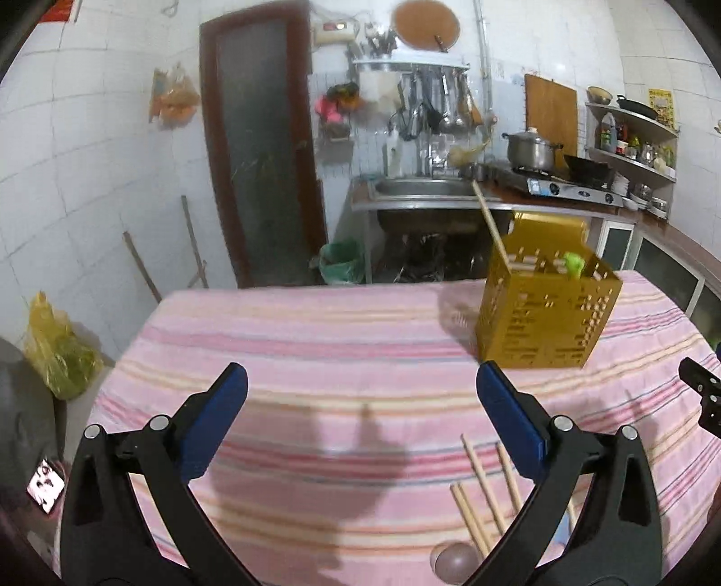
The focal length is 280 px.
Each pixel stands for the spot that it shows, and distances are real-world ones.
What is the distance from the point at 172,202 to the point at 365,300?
1524 millimetres

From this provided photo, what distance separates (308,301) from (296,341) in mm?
89

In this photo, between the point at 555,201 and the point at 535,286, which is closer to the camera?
the point at 535,286

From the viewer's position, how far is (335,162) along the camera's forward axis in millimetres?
1380

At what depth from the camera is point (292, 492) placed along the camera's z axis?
0.183 metres

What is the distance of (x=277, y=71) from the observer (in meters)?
1.104

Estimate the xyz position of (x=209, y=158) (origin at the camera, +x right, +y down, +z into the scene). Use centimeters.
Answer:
(-87.9, -74.8, 133.0)

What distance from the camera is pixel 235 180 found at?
143.0cm

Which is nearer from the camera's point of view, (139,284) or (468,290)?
(468,290)

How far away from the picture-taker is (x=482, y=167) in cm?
127.8

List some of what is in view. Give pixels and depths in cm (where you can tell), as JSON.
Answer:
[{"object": "sink", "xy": [424, 187], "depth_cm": 113.6}, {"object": "dark door", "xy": [261, 149], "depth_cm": 134.3}, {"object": "green-handled utensil", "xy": [572, 264], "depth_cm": 20.5}, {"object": "spoon", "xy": [455, 556]}, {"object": "pink striped tablecloth", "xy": [315, 343], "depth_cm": 34.3}, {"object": "wooden chopstick", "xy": [490, 227]}]

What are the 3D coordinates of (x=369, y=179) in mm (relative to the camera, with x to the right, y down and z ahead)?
(46, -526, 1289)

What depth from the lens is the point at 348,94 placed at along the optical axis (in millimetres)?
1092

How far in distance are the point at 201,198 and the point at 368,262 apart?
117.0 centimetres

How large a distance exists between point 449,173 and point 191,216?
1.564m

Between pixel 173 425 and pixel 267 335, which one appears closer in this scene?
pixel 173 425

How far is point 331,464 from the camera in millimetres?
207

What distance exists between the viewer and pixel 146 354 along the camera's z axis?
0.310 m
